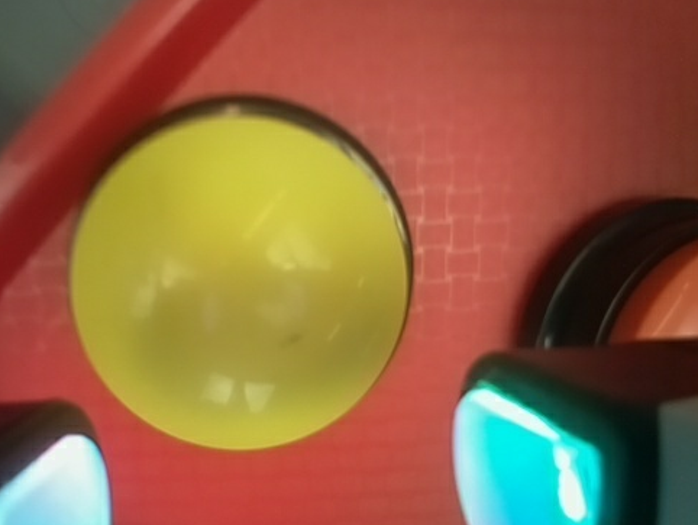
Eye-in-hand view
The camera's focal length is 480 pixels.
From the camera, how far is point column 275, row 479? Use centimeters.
14.3 centimeters
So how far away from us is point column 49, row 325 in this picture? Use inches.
4.9 inches
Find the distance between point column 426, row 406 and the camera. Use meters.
0.148 meters
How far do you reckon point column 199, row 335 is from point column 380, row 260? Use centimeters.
4.2 centimeters
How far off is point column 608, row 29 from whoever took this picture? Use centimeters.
14.3 centimeters
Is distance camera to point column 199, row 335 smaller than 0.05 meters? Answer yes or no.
No
